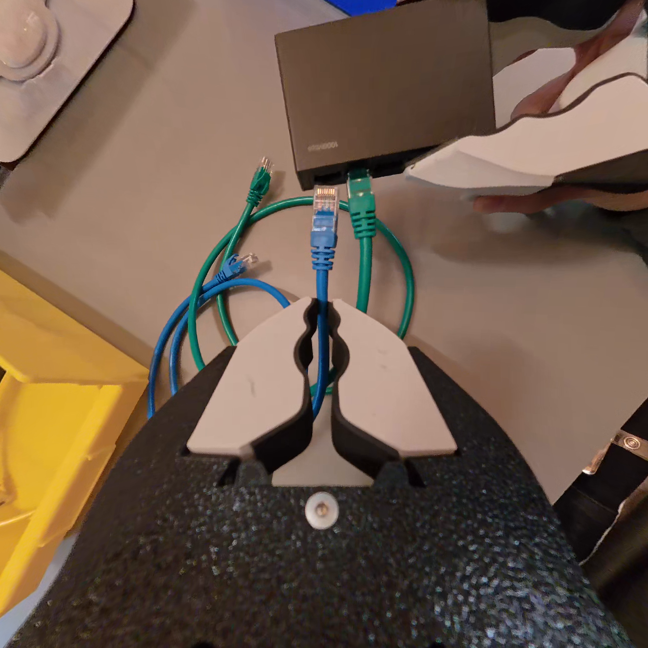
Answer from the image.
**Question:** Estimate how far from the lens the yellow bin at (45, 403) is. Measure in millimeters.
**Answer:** Approx. 265 mm.

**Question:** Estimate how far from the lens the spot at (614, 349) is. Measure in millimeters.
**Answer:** Approx. 194 mm.

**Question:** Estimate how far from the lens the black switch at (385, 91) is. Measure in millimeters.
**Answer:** Approx. 108 mm.

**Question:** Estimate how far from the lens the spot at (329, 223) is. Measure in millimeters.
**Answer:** Approx. 130 mm.

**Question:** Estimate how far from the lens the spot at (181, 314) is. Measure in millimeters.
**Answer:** Approx. 250 mm.

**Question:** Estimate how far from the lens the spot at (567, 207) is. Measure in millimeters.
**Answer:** Approx. 205 mm.

